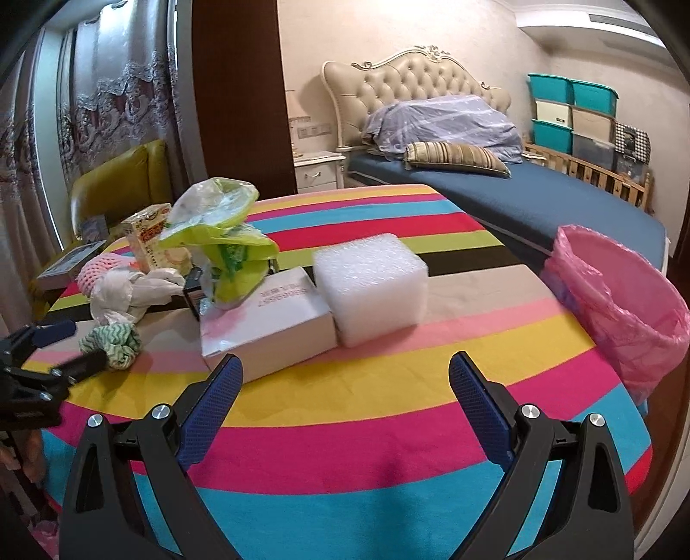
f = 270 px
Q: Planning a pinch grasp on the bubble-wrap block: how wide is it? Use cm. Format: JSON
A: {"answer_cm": 7.0}
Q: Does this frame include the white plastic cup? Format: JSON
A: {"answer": false}
